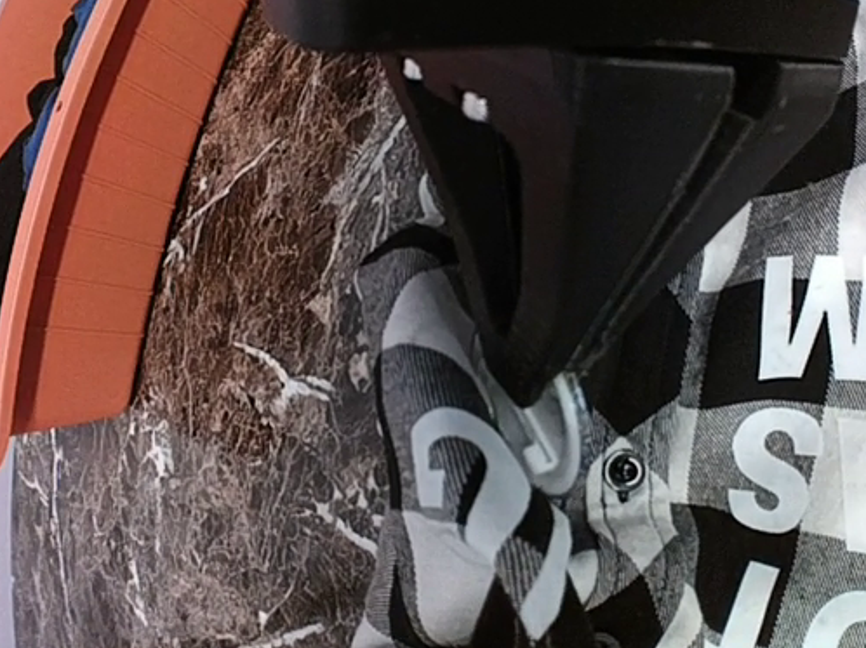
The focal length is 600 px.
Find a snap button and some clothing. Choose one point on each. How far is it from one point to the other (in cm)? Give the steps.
Snap button: at (625, 471), depth: about 16.5 cm
Clothing: at (849, 398), depth: about 14.0 cm
Offset across the image: about 6.2 cm
Depth offset = 16.5 - 14.0 = 2.5 cm
Total distance = sqrt(offset across the image^2 + depth offset^2) = sqrt(6.2^2 + 2.5^2) = 6.7 cm
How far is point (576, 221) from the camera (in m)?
0.067
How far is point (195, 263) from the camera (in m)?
0.299
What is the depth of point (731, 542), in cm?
14.6
